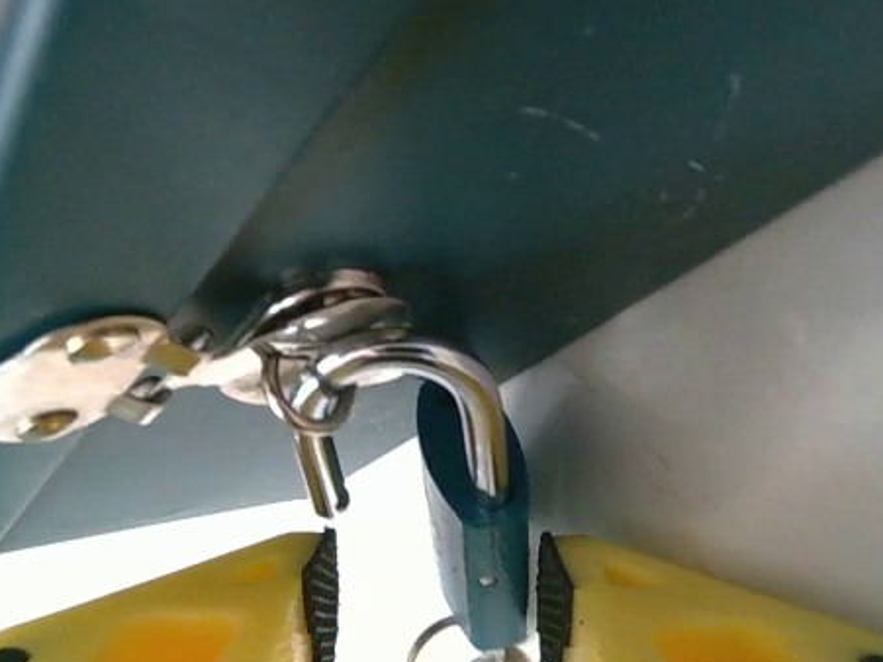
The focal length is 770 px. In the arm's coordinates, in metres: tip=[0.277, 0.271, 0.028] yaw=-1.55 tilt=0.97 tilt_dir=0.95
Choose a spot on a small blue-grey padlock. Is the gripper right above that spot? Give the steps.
Small blue-grey padlock: at (474, 459)
Spot straight below the gripper: (445, 571)
Gap right in the image ≈ 0.010 m
Gap up in the image ≈ 0.016 m
Image right, in the arm's axes = (cos(yaw), sin(yaw)) = (cos(-1.55), sin(-1.55)) = (0.021, -1.000)
Image up, in the arm's axes = (-sin(yaw), cos(yaw)) = (1.000, 0.021)
Move = gap right × image right + gap up × image up = 0.010 × (0.021, -1.000) + 0.016 × (1.000, 0.021) = (0.016, -0.010) m
Goal = tip + move = (0.277, 0.271) + (0.016, -0.010) = (0.293, 0.261) m
Distance to move = √(0.016² + (-0.010)²) = 0.019 m
Lined up (within 0.02 m)? 0.019 < 0.02, so yes
